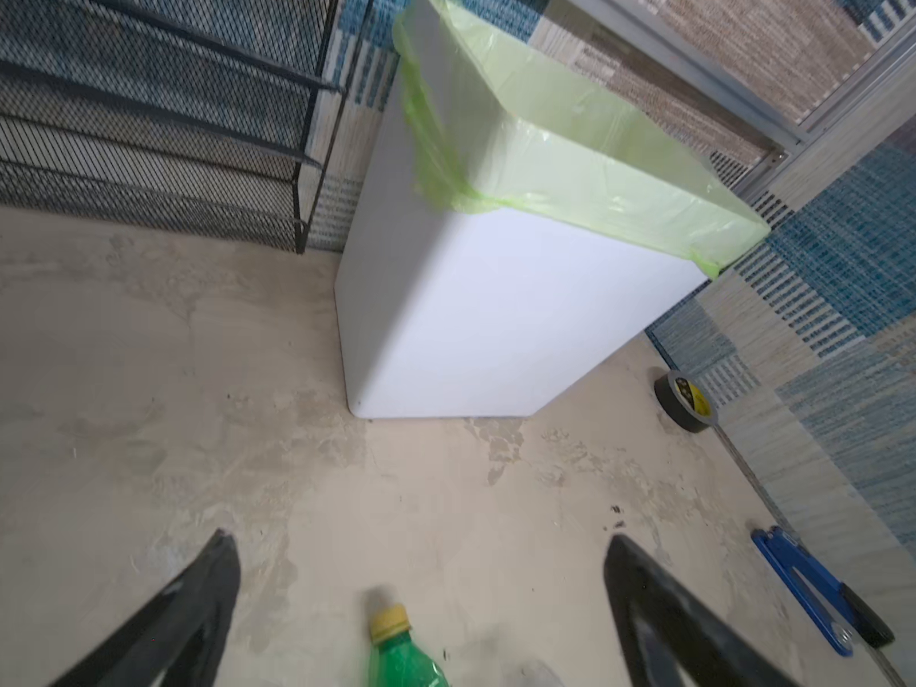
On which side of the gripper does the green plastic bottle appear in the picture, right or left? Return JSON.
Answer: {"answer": "left"}
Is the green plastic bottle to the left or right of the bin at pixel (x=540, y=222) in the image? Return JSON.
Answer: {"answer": "left"}
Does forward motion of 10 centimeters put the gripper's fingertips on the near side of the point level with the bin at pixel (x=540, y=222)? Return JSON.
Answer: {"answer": true}
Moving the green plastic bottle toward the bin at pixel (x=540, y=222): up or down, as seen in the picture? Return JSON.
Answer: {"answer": "up"}
